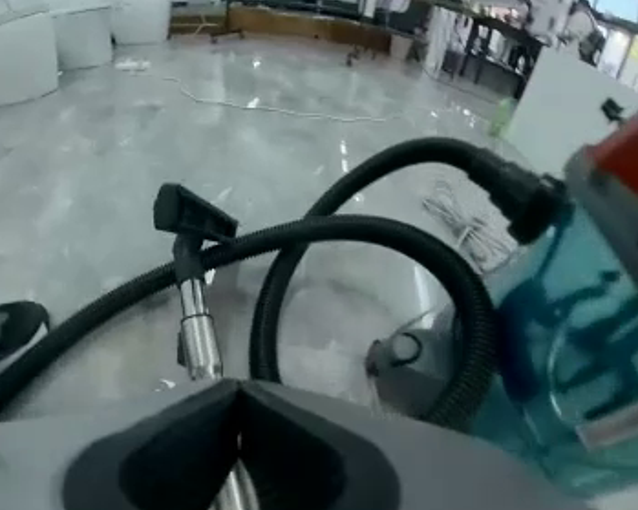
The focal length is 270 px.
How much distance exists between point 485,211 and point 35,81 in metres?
2.008

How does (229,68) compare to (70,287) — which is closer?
(70,287)

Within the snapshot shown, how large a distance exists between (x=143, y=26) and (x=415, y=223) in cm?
291.2

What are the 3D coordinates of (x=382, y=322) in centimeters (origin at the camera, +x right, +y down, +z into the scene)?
(10.6, 10.9, 45.4)

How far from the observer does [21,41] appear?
0.591 m

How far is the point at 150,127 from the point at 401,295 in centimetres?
87.1

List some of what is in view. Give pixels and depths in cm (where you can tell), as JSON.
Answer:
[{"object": "wand", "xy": [200, 324], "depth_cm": 23.0}, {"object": "nozzle", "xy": [189, 212]}]

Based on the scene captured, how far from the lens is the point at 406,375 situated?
0.323 metres

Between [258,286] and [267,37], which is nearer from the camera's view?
[258,286]

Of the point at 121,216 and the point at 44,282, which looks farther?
the point at 121,216

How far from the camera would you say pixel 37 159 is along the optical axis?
508 mm

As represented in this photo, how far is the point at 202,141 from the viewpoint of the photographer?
2.359 ft

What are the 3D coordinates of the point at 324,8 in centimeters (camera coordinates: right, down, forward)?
(28.4, -340.0, 310.7)

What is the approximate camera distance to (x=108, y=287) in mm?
357

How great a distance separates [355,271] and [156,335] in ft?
1.152

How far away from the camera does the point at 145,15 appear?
1.674 metres

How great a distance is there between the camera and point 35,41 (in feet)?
2.122

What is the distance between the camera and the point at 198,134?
0.746 meters
